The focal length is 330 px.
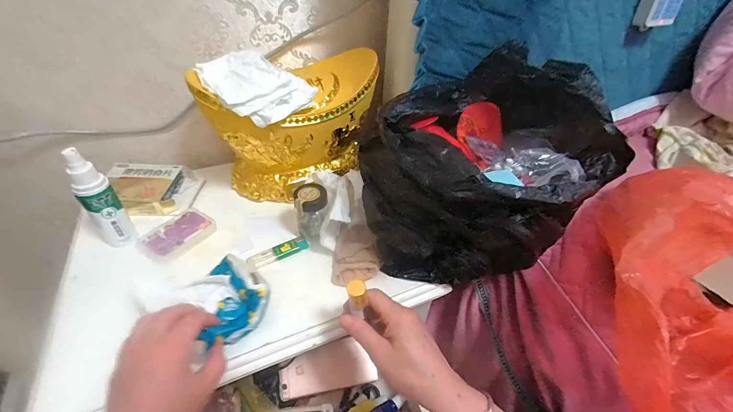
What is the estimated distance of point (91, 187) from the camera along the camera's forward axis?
0.411m

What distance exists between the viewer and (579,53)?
1.772 feet

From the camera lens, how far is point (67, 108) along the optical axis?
498mm

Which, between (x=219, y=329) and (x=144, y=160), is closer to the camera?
(x=219, y=329)

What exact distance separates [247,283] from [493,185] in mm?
283

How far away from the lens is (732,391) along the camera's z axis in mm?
326

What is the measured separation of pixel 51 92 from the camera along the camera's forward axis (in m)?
0.480

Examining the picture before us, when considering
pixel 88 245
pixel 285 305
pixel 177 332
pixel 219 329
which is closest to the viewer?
pixel 177 332

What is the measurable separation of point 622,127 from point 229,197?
0.757 m

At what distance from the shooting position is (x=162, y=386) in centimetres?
27.7

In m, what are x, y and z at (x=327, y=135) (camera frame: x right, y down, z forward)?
(-0.059, -0.108, 0.510)

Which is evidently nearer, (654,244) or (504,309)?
(654,244)

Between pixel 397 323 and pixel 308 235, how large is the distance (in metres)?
0.214

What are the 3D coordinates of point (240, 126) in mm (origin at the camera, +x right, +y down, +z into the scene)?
(-174, -109, 462)

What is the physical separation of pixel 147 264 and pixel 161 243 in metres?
0.034

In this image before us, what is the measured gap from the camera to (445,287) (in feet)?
1.482

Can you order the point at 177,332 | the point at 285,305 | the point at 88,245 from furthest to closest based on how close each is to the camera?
the point at 88,245, the point at 285,305, the point at 177,332

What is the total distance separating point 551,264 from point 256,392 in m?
0.448

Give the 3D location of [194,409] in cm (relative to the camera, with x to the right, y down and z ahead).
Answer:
(-15.0, 17.8, 29.2)

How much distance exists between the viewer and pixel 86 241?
478mm

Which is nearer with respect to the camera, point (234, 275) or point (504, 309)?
point (234, 275)

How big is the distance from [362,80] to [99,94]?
1.300ft

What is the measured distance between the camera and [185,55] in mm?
509
